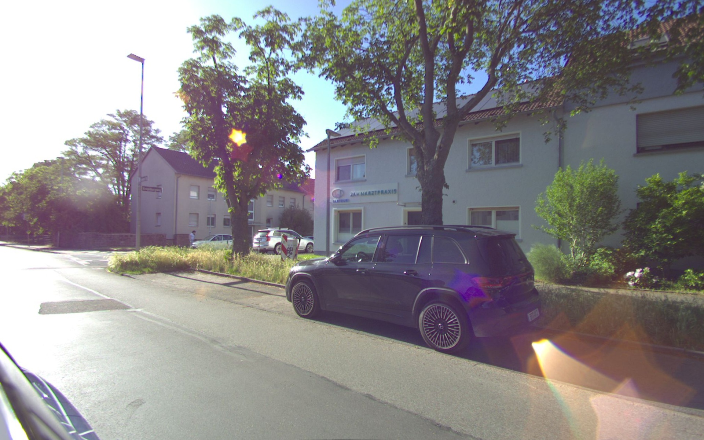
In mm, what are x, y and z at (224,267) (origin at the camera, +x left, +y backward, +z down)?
(4274, -12818, 1661)

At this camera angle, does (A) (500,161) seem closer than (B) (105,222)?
Yes

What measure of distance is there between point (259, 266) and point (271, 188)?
3255mm

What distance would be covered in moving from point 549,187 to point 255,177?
10.2m

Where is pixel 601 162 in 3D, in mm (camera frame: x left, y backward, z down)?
(-9021, -12920, -1938)

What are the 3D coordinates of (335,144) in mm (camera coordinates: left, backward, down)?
(617, -20117, -3990)

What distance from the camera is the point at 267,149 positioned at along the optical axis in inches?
449

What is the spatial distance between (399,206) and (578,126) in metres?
7.92

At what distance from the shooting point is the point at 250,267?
40.4ft

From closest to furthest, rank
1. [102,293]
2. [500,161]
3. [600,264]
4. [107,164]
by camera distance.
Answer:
[102,293]
[600,264]
[500,161]
[107,164]

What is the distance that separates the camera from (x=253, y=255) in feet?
42.3

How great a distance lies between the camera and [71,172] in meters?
47.9

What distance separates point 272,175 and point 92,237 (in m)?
23.8

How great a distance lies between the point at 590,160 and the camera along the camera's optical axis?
37.0 ft

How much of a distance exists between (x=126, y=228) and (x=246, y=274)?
31.6m

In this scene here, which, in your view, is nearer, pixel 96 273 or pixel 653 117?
pixel 653 117

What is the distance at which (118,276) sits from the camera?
41.7 ft

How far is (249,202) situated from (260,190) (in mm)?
616

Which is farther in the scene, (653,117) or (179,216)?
(179,216)

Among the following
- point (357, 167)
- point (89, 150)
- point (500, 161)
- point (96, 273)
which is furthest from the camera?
point (89, 150)

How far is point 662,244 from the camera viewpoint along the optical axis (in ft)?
32.3

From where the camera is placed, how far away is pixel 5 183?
5162 cm

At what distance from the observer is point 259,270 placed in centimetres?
1195
